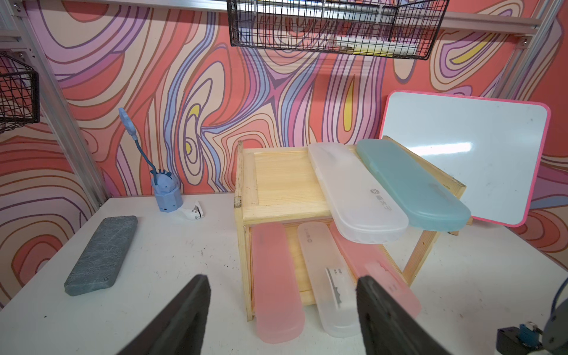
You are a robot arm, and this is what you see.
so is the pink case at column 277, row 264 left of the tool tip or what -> yes
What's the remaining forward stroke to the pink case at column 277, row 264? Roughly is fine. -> 0.20 m
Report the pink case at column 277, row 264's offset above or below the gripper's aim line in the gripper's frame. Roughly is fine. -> 0.23 m down
